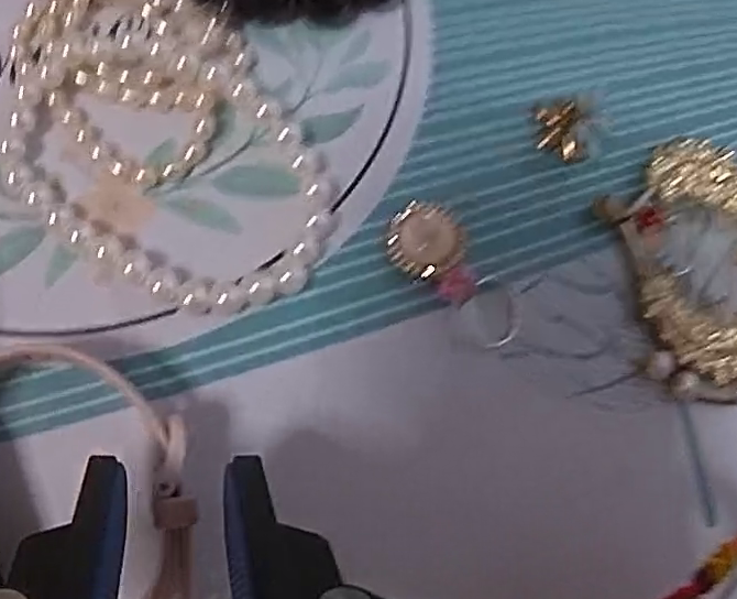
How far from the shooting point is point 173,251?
0.150 metres

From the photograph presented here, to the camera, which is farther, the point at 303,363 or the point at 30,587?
the point at 303,363

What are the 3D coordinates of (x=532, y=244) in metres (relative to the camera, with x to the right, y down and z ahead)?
(0.044, -0.014, 0.174)

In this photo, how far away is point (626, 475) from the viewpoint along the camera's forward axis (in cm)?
16.9

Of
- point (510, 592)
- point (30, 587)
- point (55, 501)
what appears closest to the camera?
point (30, 587)

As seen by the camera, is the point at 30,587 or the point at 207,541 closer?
the point at 30,587

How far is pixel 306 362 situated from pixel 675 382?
0.340ft

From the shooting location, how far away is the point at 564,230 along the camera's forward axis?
17.8 cm

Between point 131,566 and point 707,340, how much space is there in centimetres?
16.3

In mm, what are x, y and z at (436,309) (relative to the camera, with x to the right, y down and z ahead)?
(17, 2, 164)

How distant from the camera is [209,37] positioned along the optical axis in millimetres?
160

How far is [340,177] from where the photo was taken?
0.165 metres

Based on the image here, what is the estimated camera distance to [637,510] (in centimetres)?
16.8

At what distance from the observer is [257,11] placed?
0.535ft

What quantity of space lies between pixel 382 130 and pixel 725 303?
4.62 inches

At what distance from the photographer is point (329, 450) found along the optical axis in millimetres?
150

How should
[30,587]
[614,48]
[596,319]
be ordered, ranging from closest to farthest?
[30,587]
[596,319]
[614,48]

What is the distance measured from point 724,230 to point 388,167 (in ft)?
0.374

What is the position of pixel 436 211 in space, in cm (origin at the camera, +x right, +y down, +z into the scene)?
(1.7, -2.1, 16.4)

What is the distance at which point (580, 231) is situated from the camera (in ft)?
0.588

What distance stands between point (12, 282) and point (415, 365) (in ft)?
0.315

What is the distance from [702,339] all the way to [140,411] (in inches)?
6.00
